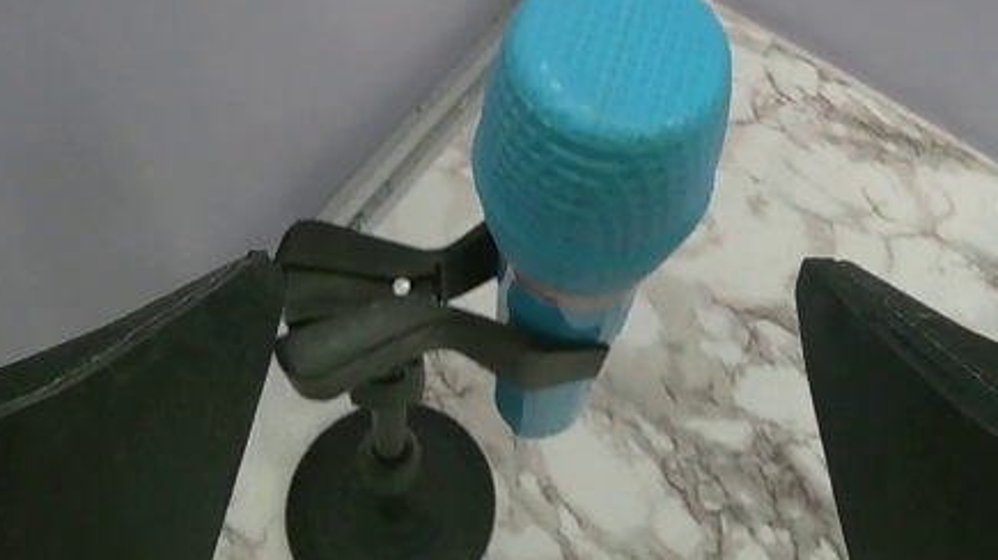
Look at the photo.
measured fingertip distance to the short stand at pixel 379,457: 235 millimeters
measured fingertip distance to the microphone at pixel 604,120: 32 millimeters
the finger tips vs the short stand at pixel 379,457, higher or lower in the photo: higher
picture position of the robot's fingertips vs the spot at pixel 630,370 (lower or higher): higher
